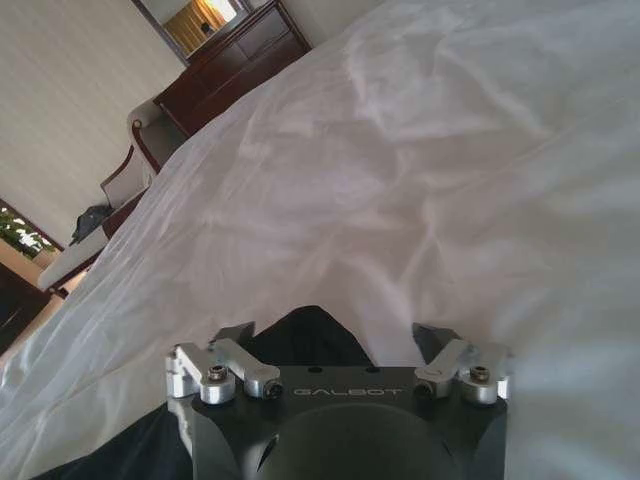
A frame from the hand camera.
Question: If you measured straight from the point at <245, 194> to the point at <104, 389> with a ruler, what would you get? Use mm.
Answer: roughly 287mm

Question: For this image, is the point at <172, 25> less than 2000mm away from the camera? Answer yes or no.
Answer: no

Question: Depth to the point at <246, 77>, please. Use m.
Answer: roughly 2.819m

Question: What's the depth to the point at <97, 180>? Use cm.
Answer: roughly 368.4cm

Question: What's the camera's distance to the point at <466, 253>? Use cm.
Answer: roughly 22.7cm

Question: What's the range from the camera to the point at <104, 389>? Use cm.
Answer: roughly 37.4cm

